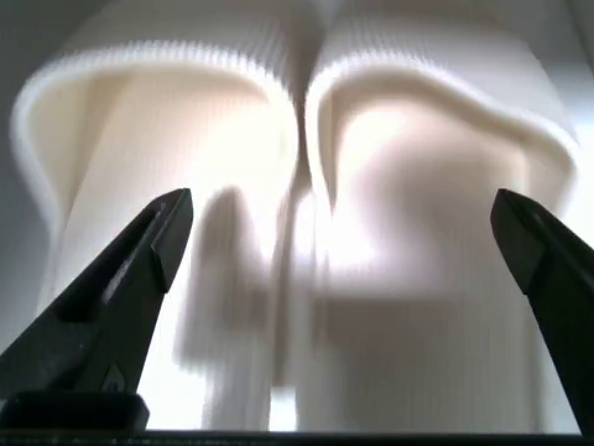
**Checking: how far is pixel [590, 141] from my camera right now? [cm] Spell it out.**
Seventeen centimetres

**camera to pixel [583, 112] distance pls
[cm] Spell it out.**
Seventeen centimetres

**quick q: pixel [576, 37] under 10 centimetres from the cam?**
No

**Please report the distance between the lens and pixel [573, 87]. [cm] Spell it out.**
Eighteen centimetres

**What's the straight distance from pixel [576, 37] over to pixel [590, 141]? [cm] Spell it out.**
Six centimetres

